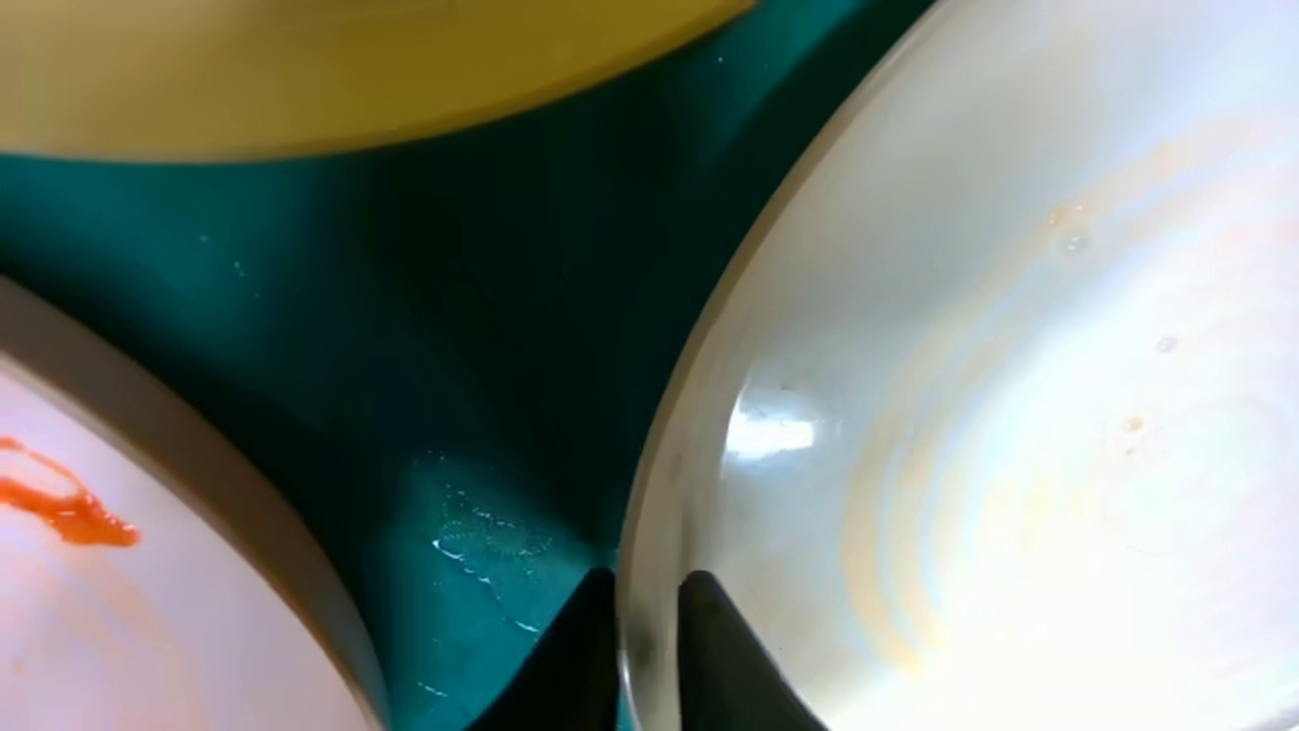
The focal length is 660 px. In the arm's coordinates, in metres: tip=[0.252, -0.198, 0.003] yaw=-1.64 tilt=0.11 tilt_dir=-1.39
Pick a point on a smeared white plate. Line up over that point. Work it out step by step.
Smeared white plate: pixel (122, 589)
Going straight down, the gripper lands at: (642, 584)
Gap right in the picture ≈ -0.073 m
Gap up in the picture ≈ 0.005 m
Picture right, in the arm's axes = (cos(yaw), sin(yaw)) = (cos(-1.64), sin(-1.64)) = (-0.069, -0.998)
Picture up, in the arm's axes = (-sin(yaw), cos(yaw)) = (0.998, -0.069)
Move = gap right × picture right + gap up × picture up = -0.073 × (-0.069, -0.998) + 0.005 × (0.998, -0.069) = (0.010, 0.073) m
New position = tip + move = (0.252, -0.198) + (0.010, 0.073) = (0.262, -0.125) m
Length of the move = √(0.010² + 0.073²) = 0.074 m
Lined up to begin with (within 0.02 m)? 0.074 ≥ 0.02, so no
